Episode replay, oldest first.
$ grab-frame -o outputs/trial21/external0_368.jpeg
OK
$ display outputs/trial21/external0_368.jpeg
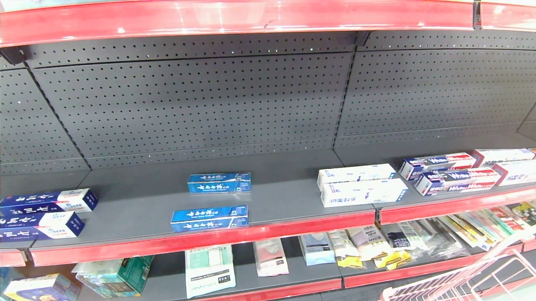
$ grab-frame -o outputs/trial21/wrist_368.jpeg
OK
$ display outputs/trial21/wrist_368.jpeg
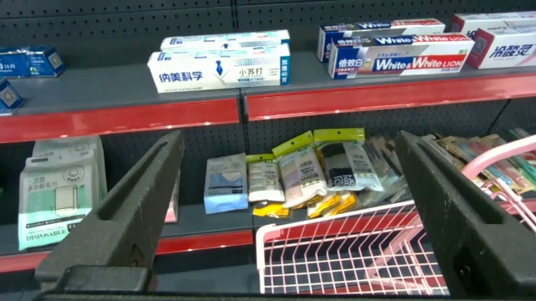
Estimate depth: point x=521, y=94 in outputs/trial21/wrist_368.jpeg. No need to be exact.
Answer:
Around 51 centimetres.
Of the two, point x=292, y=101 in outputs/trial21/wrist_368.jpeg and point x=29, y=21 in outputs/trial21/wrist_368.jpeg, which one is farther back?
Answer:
Point x=29, y=21 in outputs/trial21/wrist_368.jpeg.
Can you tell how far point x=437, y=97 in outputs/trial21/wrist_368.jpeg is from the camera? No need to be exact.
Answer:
Around 48 centimetres.
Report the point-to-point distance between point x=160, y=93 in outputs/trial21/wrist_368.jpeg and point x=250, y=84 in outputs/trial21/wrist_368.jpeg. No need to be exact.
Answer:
Around 15 centimetres.
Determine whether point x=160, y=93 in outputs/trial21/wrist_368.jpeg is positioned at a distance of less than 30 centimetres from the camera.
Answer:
Nope.
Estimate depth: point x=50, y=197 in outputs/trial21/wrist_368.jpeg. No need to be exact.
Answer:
Around 72 centimetres.
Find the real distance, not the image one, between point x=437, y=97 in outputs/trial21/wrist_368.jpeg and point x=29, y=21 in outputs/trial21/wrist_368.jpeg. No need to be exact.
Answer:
Around 85 centimetres.
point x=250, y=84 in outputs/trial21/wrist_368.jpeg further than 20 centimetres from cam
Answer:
Yep.
